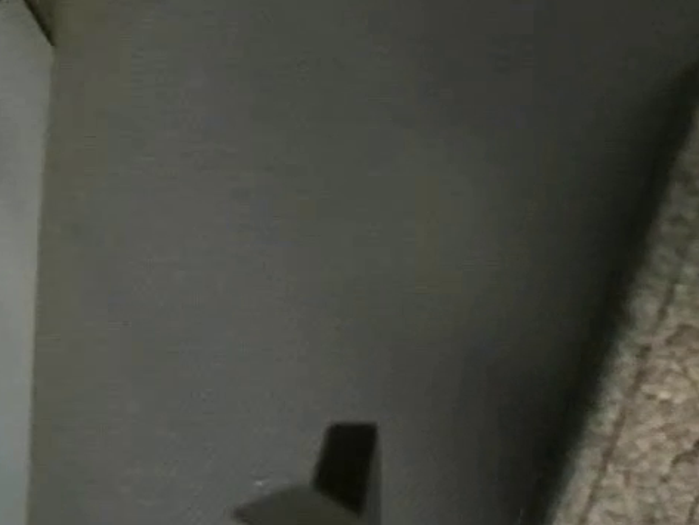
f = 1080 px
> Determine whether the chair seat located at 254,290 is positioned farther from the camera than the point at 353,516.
yes
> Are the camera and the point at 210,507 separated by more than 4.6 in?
yes
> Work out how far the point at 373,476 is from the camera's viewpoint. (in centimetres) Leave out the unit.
13.9
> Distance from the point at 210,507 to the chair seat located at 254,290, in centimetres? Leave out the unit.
5.2
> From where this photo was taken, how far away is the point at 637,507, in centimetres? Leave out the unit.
20.7
